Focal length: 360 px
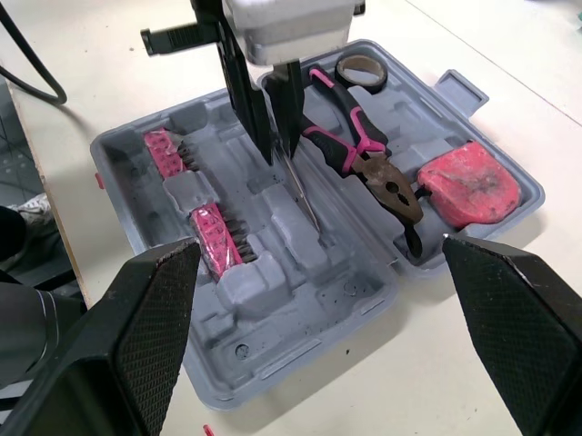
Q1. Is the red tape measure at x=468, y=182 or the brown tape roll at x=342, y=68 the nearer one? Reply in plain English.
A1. It looks like the red tape measure is nearer.

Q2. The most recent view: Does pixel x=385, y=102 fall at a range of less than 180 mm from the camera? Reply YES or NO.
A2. NO

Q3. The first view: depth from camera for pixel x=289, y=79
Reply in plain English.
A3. 201 mm from the camera.

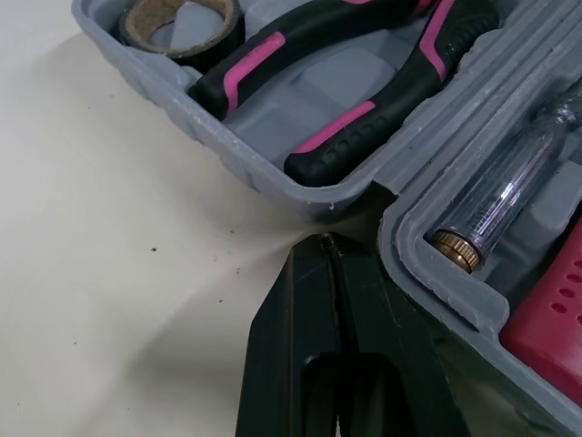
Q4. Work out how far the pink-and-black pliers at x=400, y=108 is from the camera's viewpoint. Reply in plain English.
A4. It's roughly 97 mm from the lens.

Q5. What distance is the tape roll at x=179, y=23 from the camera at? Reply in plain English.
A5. Depth: 118 mm.

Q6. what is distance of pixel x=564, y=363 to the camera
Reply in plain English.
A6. Somewhere near 67 mm.

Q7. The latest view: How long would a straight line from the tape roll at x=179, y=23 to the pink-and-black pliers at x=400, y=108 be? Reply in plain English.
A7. 79 mm or so.

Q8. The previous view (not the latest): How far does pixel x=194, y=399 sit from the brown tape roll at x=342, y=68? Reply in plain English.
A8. It comes to 266 mm.

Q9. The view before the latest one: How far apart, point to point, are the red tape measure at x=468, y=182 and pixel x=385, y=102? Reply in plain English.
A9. ~99 mm

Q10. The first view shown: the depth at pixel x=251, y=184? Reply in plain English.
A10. Roughly 245 mm.

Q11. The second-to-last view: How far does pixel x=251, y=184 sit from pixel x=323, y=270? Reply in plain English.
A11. Somewhere around 79 mm.

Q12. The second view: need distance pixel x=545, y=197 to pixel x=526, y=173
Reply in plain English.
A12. Roughly 8 mm.

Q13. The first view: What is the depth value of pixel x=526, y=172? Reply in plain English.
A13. Its depth is about 234 mm.

